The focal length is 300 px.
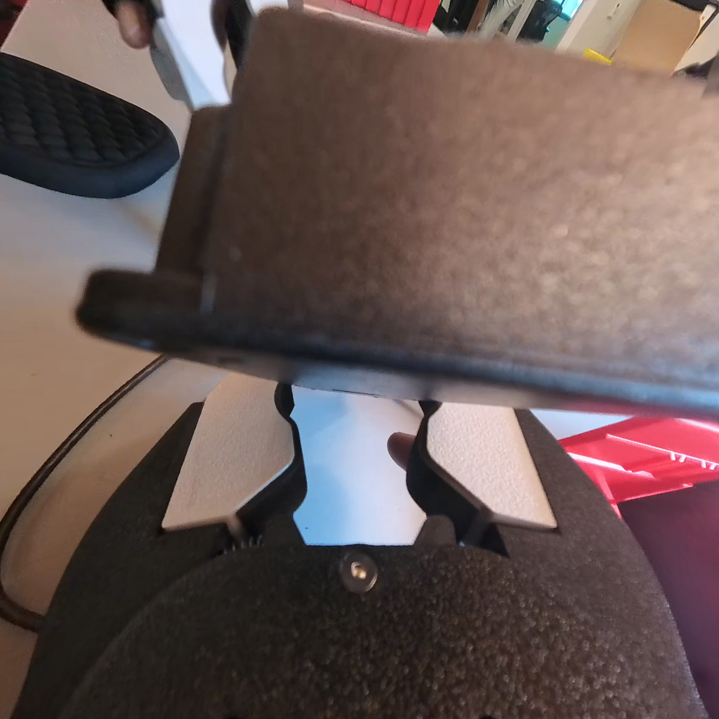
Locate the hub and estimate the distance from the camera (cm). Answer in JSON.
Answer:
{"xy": [427, 195], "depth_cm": 3.7}

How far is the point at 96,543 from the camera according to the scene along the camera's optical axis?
57 millimetres

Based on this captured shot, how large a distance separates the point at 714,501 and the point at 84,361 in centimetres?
37.0

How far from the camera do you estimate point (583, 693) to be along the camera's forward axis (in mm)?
38

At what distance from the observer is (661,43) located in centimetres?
132.3

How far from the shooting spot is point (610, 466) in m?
0.176

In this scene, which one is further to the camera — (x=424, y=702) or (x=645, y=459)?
(x=645, y=459)

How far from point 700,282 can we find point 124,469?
20.4 centimetres

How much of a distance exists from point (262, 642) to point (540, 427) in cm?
7.7

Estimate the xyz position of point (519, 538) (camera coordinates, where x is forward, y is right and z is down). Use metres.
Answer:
(0.058, 0.031, 0.034)

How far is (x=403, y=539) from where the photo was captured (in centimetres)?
17.2

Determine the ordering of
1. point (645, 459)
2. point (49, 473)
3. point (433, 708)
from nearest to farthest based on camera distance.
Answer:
point (433, 708) < point (49, 473) < point (645, 459)

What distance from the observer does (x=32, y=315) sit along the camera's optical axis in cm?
17.3

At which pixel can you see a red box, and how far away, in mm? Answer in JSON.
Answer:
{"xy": [642, 458], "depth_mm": 166}

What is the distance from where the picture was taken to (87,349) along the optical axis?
0.172m

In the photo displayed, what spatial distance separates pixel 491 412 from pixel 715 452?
0.164 m

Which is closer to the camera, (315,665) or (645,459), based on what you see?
(315,665)

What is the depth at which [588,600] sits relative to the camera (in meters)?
0.049

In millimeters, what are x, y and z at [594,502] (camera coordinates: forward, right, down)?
(64, 50, 30)
